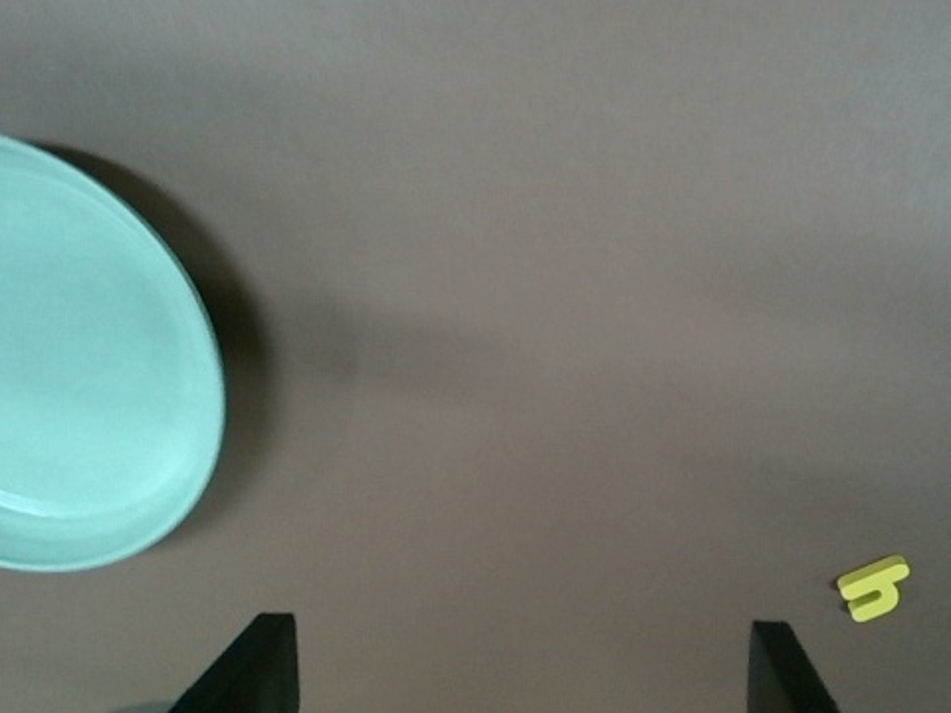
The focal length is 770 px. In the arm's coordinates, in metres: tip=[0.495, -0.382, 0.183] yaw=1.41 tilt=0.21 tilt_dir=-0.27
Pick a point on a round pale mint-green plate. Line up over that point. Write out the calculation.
Round pale mint-green plate: pixel (76, 353)
Going straight down, the gripper lands at: (559, 381)
Gap right in the picture ≈ -0.217 m
Gap up in the picture ≈ 0.015 m
Picture right, in the arm's axes = (cos(yaw), sin(yaw)) = (cos(1.41), sin(1.41)) = (0.160, 0.987)
Picture up, in the arm's axes = (-sin(yaw), cos(yaw)) = (-0.987, 0.160)
Move = gap right * picture right + gap up * picture up = -0.217 * (0.160, 0.987) + 0.015 * (-0.987, 0.160) = (-0.050, -0.212) m
New position = tip + move = (0.495, -0.382) + (-0.050, -0.212) = (0.445, -0.594) m
Distance to move = sqrt((-0.050)^2 + (-0.212)^2) = 0.218 m
Lined up before the move (within 0.02 m)? 0.218 >= 0.02, so no
